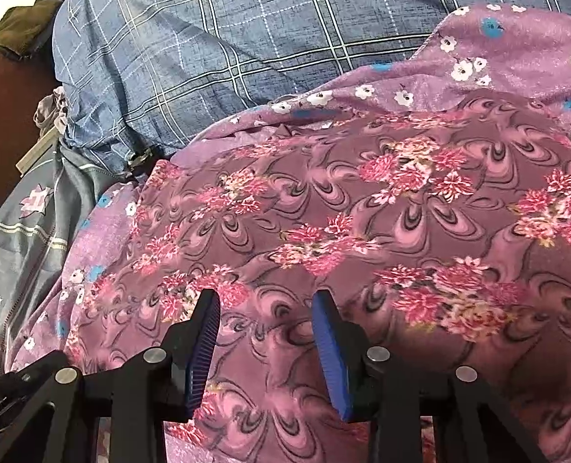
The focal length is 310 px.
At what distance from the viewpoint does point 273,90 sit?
37.0 cm

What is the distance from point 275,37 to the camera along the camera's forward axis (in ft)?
1.08

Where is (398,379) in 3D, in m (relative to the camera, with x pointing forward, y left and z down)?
(0.071, -0.031, 0.040)

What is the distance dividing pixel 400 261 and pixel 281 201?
0.09 meters

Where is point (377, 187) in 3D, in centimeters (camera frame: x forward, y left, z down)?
(18.7, -5.9, -2.7)

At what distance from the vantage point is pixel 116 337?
0.627ft

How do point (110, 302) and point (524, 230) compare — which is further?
point (110, 302)

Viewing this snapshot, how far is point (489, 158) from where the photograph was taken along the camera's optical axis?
0.520 ft

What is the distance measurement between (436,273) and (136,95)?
0.51m

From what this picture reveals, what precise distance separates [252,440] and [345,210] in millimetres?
138

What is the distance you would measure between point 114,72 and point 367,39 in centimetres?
42.7

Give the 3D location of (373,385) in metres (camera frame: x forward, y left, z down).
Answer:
(0.073, -0.025, 0.042)

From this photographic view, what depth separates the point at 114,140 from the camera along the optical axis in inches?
19.24

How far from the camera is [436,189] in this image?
16.9 centimetres

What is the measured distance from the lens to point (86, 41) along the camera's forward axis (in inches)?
15.94

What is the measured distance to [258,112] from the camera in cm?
34.7

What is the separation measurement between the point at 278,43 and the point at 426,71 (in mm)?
185

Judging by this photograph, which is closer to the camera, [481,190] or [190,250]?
[481,190]

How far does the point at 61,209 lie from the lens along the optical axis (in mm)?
411

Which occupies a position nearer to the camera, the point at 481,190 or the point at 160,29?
the point at 481,190

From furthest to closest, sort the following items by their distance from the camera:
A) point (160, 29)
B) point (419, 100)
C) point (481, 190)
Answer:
point (160, 29) > point (419, 100) > point (481, 190)

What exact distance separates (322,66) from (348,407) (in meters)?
0.36

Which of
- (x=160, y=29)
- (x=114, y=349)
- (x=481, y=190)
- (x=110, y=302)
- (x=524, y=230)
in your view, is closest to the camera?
(x=524, y=230)
